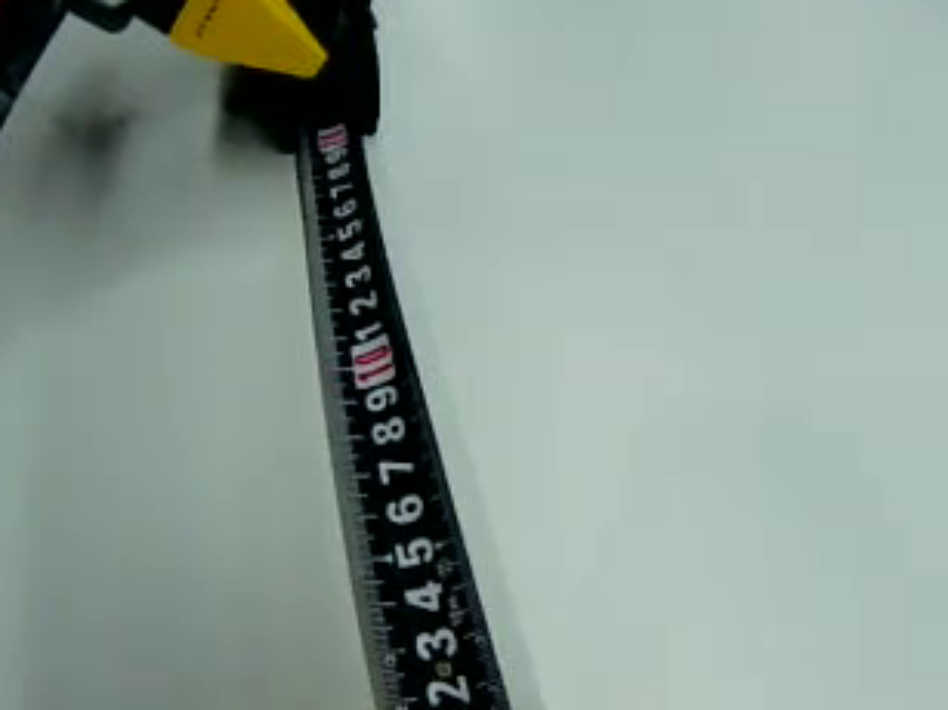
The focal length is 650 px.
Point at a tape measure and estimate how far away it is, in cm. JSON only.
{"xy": [427, 643], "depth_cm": 12.4}
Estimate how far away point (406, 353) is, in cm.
16.1
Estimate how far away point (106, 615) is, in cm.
14.3
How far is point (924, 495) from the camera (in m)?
0.150
